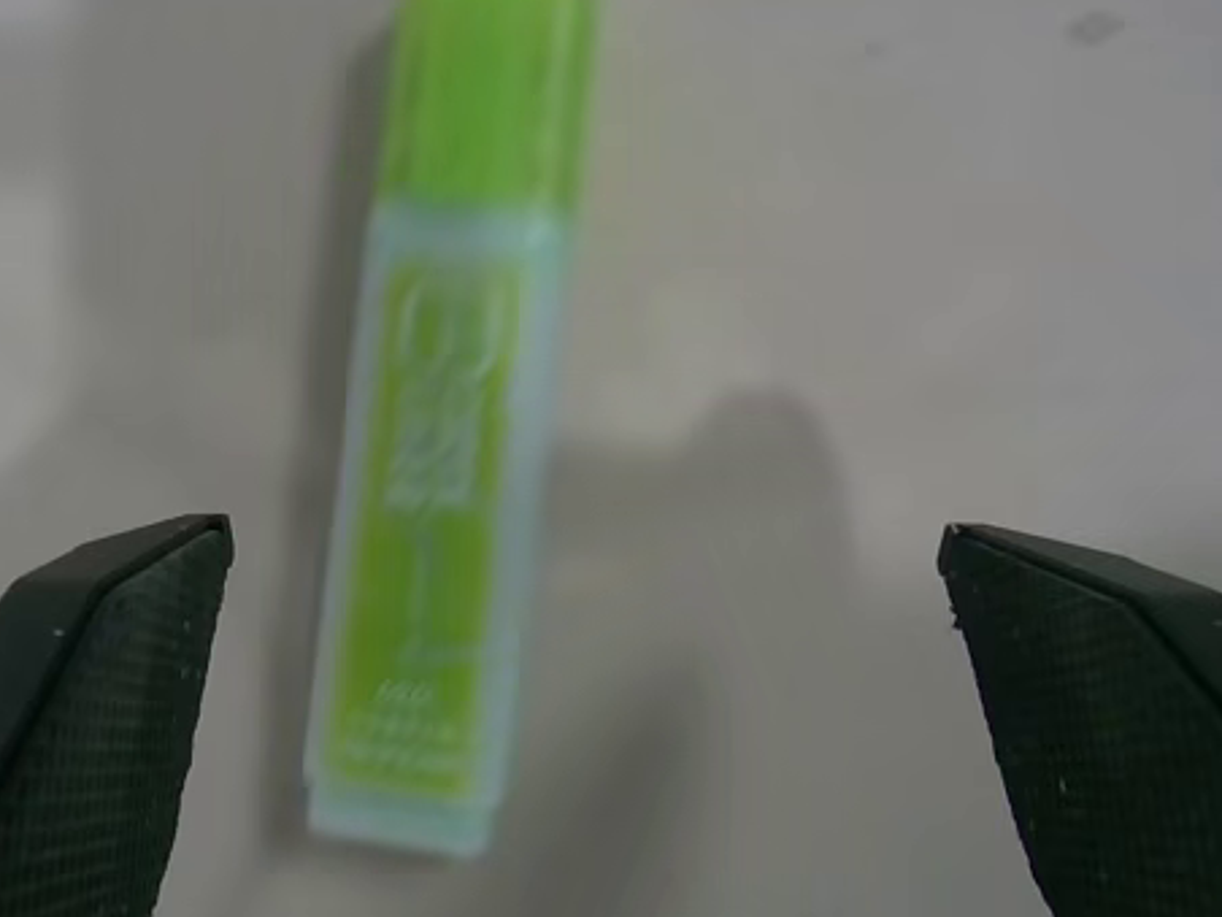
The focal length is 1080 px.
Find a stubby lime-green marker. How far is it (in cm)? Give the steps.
Position in the image: (425, 612)
Opposite edges: (352, 383), (551, 407)
Apparent size = sqrt((551 - 352)**2 + (407 - 383)**2) = 200 px
Actual size ~ 2.4 cm
Distance = focal length * actual size / apparent size = 1080 * 2.4 / 200 = 13.0 cm
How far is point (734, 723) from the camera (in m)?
0.136
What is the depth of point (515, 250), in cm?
12.5
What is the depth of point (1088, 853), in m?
0.078
